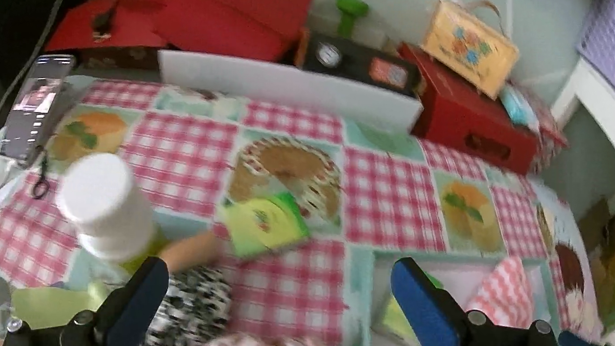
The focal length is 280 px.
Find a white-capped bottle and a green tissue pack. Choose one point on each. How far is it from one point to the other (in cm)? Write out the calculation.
White-capped bottle: pixel (109, 206), depth ~ 12.7 cm
Green tissue pack: pixel (263, 227), depth ~ 22.1 cm
Gap across the image ~ 8.2 cm
Depth gap = 22.1 - 12.7 = 9.4 cm
Distance = sqrt(gap across the image**2 + depth gap**2) = sqrt(8.2**2 + 9.4**2) = 12.5 cm
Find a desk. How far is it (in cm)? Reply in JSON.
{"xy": [185, 153], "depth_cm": 28.3}
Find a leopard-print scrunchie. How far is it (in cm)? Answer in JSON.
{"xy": [189, 312], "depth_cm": 15.8}
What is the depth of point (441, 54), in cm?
46.9
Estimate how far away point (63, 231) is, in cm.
20.4
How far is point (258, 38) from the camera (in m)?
0.34
